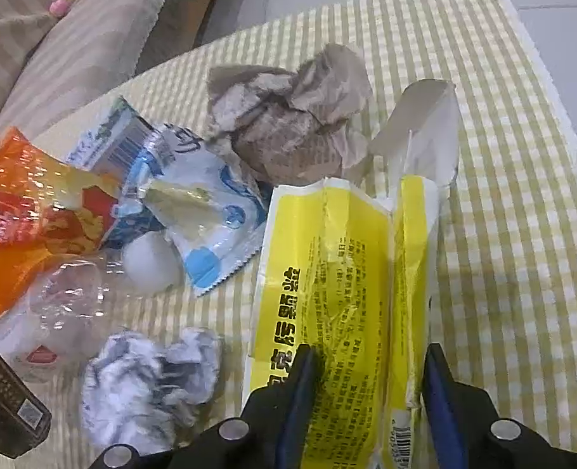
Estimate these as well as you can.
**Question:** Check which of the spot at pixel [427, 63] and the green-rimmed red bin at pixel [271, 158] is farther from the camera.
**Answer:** can't see any green-rimmed red bin

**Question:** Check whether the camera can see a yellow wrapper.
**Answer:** yes

